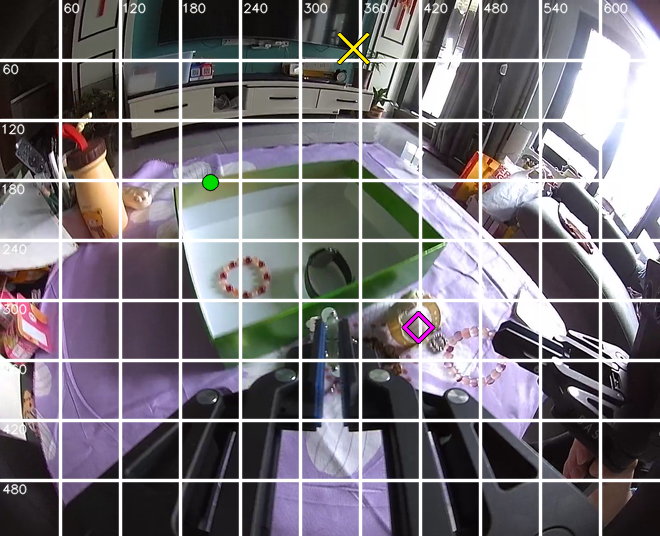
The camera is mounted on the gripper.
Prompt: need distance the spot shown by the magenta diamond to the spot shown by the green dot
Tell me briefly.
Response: ~310mm

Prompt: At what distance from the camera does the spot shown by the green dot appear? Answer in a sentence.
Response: It's 278mm away.

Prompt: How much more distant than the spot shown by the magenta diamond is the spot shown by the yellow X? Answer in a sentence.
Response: I'd say 1427mm.

